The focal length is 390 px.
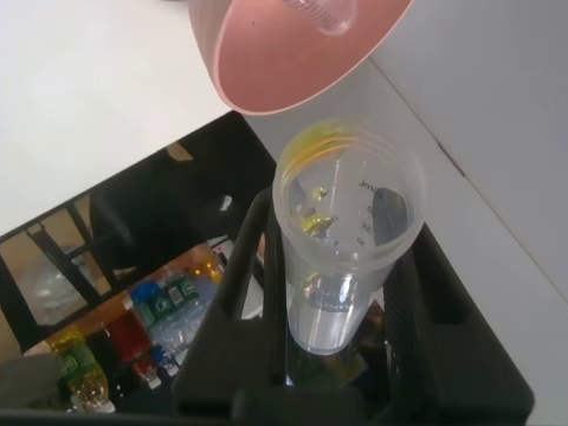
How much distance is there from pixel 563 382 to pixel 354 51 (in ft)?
1.329

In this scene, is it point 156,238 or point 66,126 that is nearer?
point 66,126

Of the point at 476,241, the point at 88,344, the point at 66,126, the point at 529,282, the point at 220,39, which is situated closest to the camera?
the point at 220,39

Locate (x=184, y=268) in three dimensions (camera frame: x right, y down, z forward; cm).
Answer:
(-23.1, 12.8, 89.9)

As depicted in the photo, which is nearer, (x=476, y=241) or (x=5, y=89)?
(x=5, y=89)

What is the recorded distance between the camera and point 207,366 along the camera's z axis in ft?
0.231

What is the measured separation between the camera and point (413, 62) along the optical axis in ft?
1.222

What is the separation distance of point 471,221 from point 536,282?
0.287ft

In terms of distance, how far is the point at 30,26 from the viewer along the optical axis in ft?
0.645

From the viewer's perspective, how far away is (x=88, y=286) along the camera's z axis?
33.41 inches

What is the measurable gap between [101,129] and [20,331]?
65.3cm

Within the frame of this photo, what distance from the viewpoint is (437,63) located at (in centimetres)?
34.6

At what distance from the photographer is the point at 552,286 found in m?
0.366

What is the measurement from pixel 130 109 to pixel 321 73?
14.6 cm

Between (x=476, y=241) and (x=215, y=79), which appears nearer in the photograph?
(x=215, y=79)

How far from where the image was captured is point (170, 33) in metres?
0.255

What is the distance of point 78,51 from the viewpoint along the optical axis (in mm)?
226

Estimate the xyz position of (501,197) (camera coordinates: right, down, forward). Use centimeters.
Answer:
(21.4, -1.6, 36.8)

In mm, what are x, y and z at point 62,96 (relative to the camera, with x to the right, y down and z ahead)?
(-139, -73, 246)

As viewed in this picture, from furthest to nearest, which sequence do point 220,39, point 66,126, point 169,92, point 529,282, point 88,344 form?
point 88,344 → point 529,282 → point 169,92 → point 66,126 → point 220,39

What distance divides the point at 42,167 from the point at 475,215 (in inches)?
16.05

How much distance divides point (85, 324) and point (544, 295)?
83.8cm

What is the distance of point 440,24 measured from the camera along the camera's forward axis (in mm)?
319
